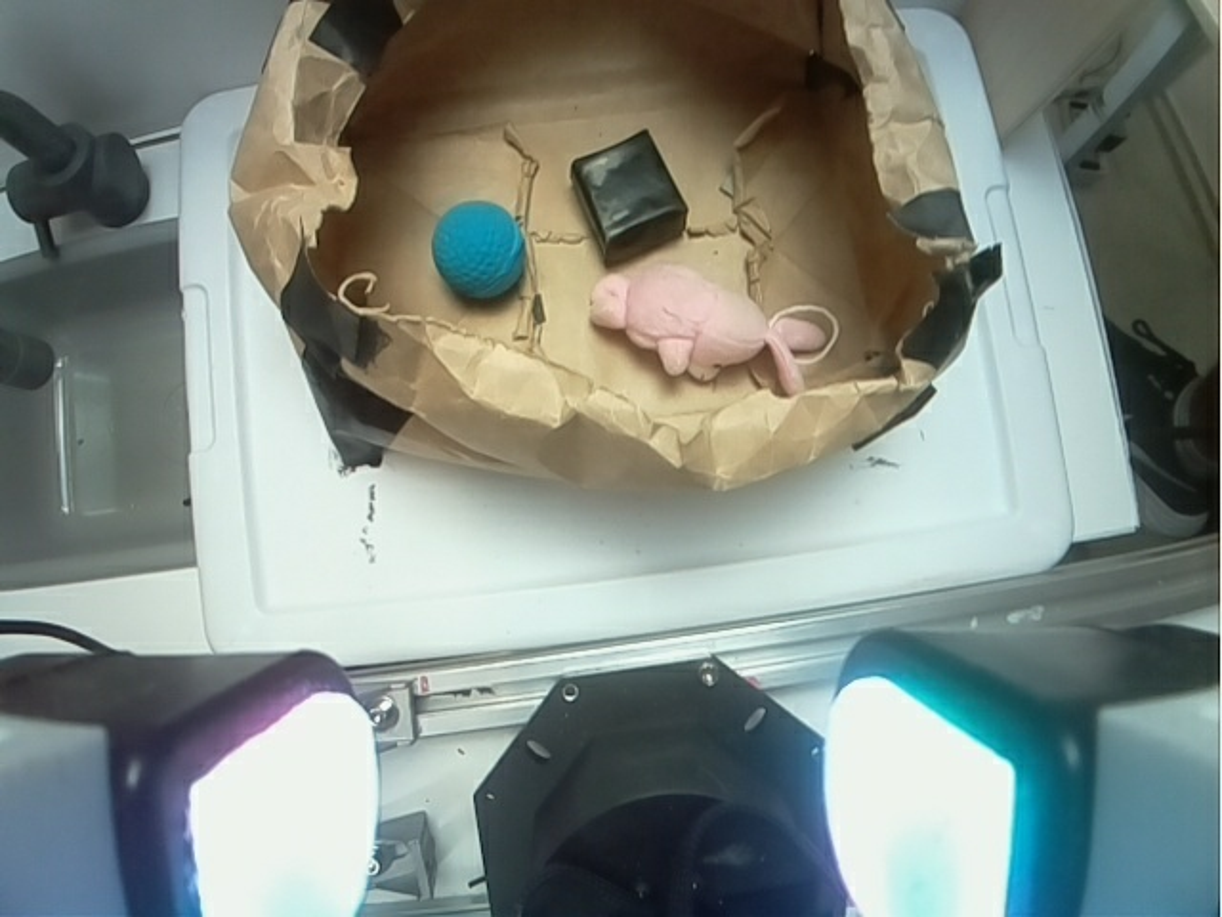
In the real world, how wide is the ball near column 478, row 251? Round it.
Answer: 4 centimeters.
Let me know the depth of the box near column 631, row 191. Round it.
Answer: 29 centimeters.
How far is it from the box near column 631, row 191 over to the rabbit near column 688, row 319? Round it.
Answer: 7 centimeters.
